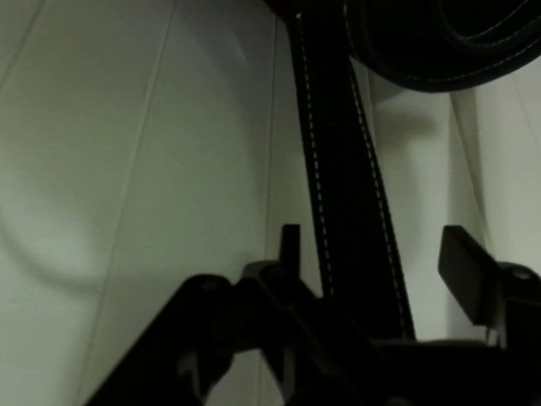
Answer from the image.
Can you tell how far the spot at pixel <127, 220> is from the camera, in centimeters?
22.7 centimeters
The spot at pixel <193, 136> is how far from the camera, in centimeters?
26.1 centimeters
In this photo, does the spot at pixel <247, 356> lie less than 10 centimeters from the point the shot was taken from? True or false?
false
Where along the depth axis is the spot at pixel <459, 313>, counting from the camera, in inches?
10.3 inches
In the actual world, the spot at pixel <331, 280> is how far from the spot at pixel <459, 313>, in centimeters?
14.5 centimeters
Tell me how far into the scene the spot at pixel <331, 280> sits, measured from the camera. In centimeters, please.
16.4 centimeters
